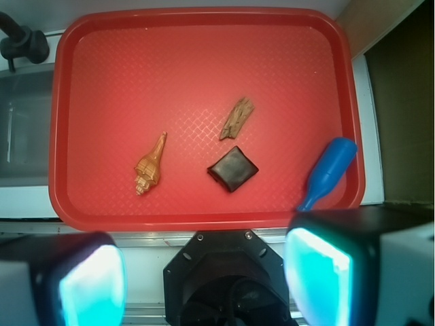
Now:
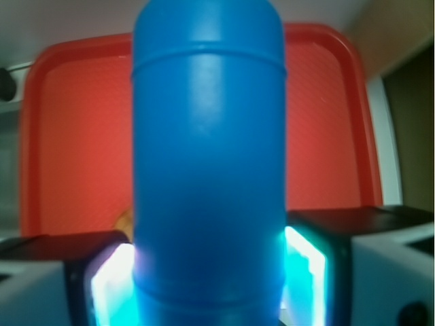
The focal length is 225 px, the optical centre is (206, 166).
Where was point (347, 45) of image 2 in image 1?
[337, 28]
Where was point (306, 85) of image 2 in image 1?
[301, 60]
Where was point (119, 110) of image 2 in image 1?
[143, 73]
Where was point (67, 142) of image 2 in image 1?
[96, 98]
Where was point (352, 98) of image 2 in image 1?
[339, 72]
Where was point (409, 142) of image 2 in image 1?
[386, 110]
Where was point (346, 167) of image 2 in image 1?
[333, 128]
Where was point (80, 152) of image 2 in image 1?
[107, 107]
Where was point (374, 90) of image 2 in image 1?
[358, 67]
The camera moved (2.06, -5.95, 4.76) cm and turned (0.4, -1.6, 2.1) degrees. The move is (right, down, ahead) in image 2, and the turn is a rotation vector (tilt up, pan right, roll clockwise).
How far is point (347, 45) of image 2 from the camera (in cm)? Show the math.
In image 1: (337, 28)
Lens distortion: too large to triangulate
Depth ≈ 26.3 cm
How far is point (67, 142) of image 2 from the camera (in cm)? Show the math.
In image 1: (96, 98)
Lens distortion: too large to triangulate
Depth ≈ 27.2 cm
